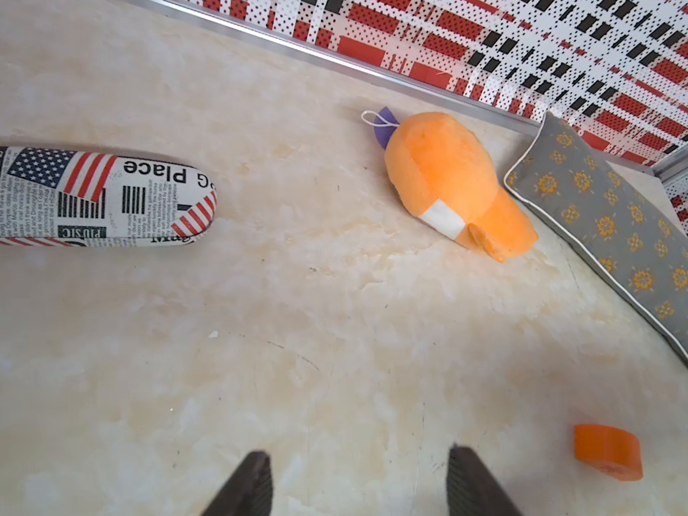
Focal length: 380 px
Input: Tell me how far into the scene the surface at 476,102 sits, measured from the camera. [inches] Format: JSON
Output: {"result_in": 23.9}
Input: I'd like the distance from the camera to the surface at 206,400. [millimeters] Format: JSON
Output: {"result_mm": 274}
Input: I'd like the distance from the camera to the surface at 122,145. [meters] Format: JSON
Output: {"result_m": 0.326}
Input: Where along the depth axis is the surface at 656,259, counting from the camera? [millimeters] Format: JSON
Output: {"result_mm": 485}
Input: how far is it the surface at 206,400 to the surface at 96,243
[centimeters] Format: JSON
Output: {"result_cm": 13.1}
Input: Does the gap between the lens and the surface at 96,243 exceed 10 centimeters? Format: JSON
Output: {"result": true}
